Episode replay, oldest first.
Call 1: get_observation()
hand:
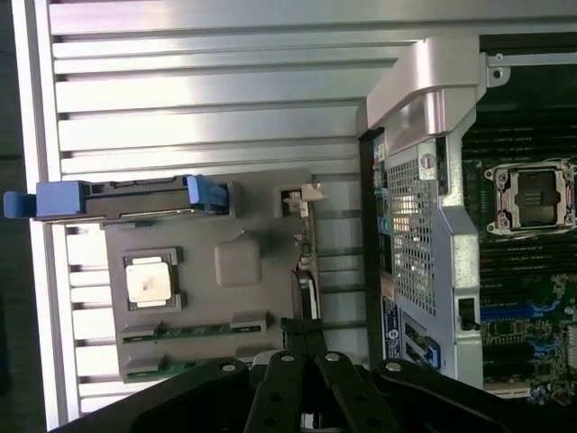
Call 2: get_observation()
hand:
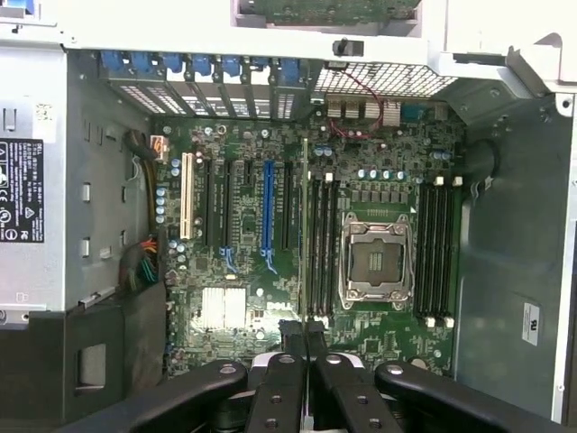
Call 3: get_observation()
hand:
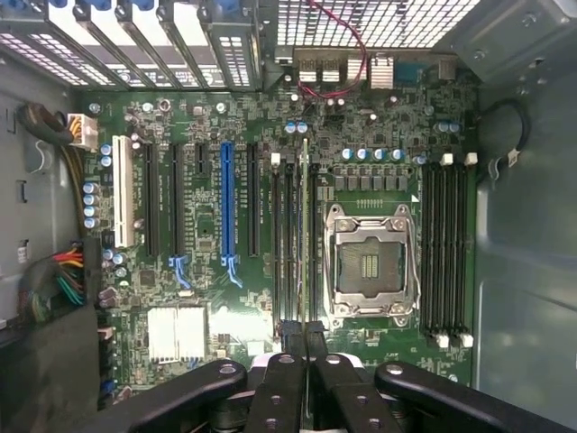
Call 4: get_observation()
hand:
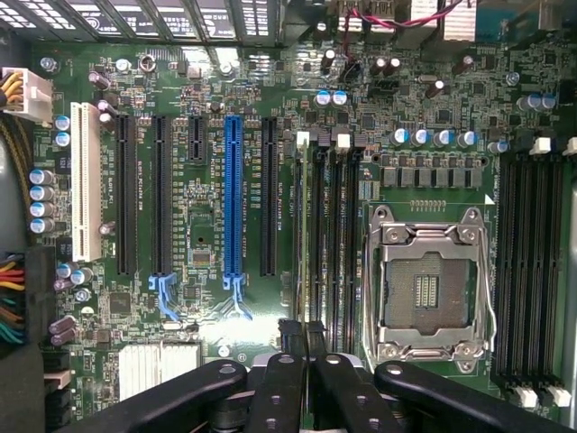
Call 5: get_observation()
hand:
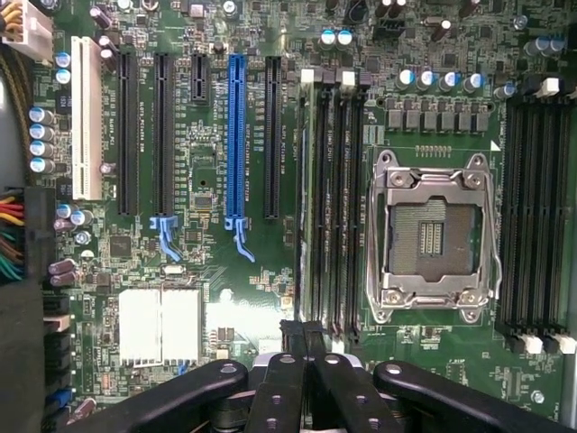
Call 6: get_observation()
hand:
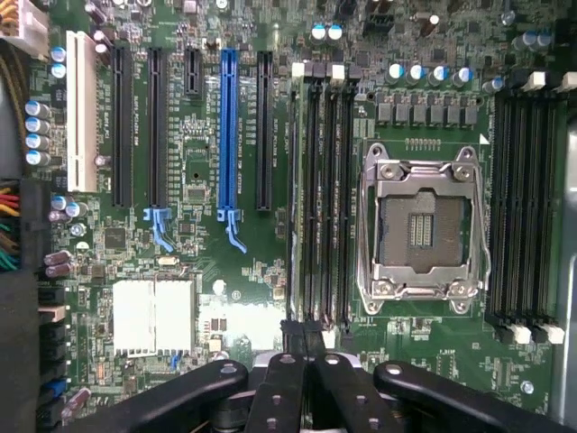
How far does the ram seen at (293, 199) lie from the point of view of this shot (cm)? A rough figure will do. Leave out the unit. 21
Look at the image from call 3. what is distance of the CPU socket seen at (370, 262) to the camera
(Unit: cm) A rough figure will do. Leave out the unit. 30
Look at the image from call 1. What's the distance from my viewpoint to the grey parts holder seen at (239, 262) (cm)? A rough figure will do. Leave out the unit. 23
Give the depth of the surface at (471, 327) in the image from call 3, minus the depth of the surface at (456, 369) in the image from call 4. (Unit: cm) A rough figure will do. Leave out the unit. 8
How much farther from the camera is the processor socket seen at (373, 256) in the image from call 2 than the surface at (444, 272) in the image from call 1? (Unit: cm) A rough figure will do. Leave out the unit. 15
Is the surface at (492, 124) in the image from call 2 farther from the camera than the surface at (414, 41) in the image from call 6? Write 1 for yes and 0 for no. 1
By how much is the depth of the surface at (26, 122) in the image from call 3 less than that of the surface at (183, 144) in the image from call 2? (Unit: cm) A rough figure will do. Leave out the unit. 15
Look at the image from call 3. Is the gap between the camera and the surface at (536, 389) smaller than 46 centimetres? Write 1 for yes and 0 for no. 1
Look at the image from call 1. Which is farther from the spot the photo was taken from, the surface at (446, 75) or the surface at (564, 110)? surface at (564, 110)
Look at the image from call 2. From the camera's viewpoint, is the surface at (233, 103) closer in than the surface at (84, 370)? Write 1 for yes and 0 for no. 0
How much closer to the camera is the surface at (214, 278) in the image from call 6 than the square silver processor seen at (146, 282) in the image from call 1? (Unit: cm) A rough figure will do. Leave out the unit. 14
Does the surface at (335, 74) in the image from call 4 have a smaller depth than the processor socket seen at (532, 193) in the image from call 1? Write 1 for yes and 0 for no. 1
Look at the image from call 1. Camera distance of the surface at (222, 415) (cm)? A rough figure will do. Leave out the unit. 10
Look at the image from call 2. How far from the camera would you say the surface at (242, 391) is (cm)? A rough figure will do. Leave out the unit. 10
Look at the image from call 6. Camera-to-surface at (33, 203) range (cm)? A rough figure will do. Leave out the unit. 19
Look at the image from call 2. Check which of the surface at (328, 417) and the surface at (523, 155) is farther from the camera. surface at (523, 155)
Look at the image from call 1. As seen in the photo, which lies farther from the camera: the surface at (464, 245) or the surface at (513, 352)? surface at (513, 352)
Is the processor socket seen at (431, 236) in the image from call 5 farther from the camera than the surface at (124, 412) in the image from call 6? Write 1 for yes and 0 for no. 1
